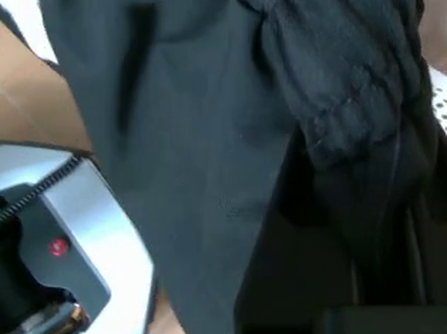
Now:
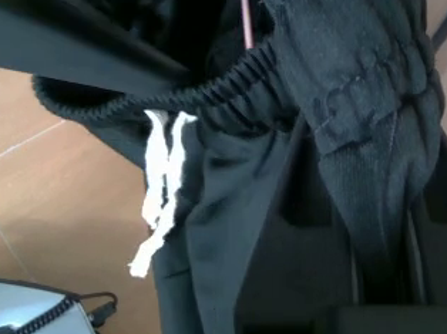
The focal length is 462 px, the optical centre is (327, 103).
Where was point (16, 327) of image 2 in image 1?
[32, 184]
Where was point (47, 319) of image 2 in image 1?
[59, 175]
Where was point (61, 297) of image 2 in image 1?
[69, 155]
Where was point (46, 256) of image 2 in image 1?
[55, 115]
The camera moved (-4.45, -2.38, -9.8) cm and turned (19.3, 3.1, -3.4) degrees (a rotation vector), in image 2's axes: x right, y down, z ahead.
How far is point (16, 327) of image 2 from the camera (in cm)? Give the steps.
Same point in image 1: (32, 184)
Lens distortion: too large to triangulate
Depth by eye ≈ 83.0 cm
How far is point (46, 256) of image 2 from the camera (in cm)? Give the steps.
Same point in image 1: (55, 115)
Lens distortion: small
Without the rotation = (55, 115) rotated by (-19.3, -3.1, 3.4) degrees = (-4, 262)
Parallax in x = -4 - 46 = -50 px
Pixels from centre = -4 - 327 = -331 px
Depth = (focal length × move right - pixels from centre × move ahead) / parallax = (462 × (-4.45) - (-331) × (-9.8)) / (-50) = (-2055.9 - 3243.8) / (-50) = -5299.7 / (-50) = 106.0 cm
